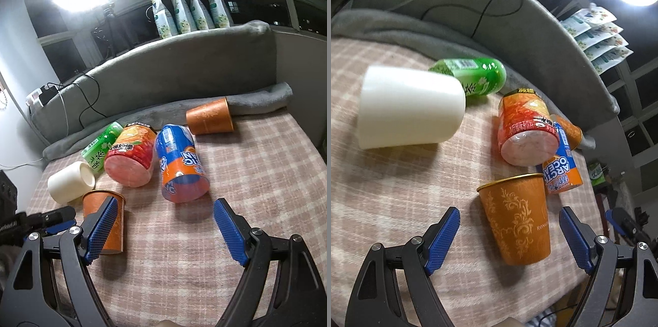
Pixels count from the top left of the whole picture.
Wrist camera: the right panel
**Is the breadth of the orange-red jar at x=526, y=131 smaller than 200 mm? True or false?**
True.

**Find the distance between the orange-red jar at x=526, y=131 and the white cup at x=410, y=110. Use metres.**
0.123 m.

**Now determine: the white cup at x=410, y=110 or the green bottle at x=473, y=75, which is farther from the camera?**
The green bottle.

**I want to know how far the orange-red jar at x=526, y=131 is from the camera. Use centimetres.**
17.3 cm.

